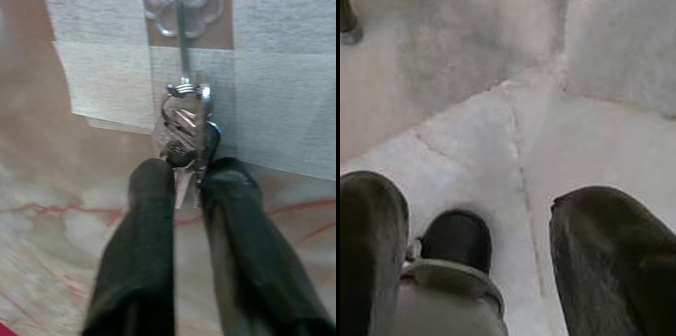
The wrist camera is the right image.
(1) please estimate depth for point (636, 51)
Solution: Around 634 mm.
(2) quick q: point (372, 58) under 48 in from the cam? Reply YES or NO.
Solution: YES
